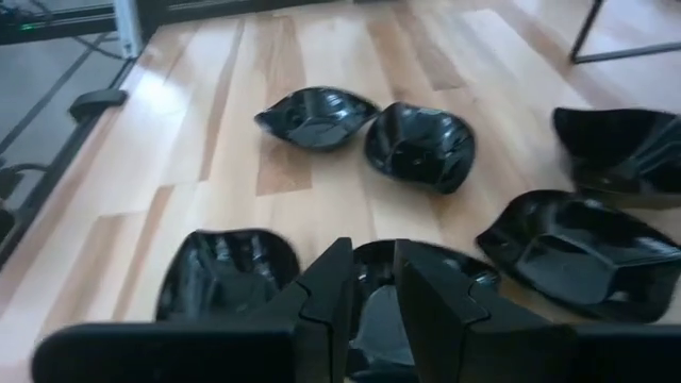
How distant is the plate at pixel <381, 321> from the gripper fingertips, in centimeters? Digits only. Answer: 10
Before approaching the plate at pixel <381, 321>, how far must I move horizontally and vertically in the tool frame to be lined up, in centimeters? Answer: right 1 and down 8
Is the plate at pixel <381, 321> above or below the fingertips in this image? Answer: below
